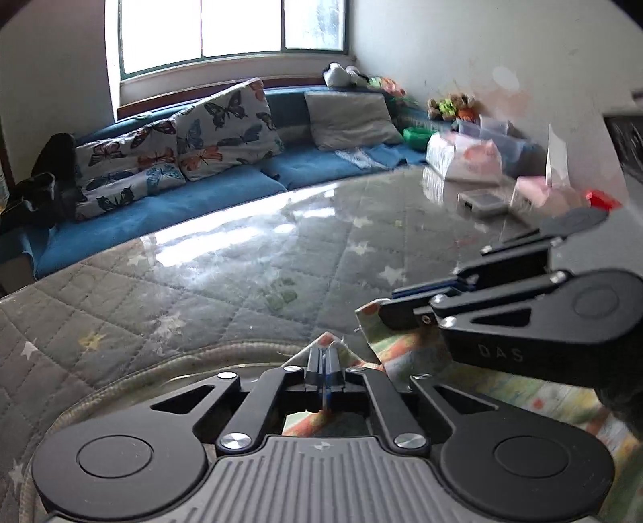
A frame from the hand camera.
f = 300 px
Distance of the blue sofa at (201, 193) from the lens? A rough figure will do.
1165 mm.
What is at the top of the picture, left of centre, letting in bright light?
It is a window.
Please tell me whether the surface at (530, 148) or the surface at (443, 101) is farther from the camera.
My answer is the surface at (443, 101).
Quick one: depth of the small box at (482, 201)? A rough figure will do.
Estimated at 344 mm.
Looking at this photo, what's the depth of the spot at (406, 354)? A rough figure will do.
It's roughly 159 mm from the lens.
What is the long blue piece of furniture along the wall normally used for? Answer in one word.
Sitting
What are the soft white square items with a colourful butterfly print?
Throw pillows
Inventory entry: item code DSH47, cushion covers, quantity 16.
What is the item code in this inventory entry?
The item code is DSH47.
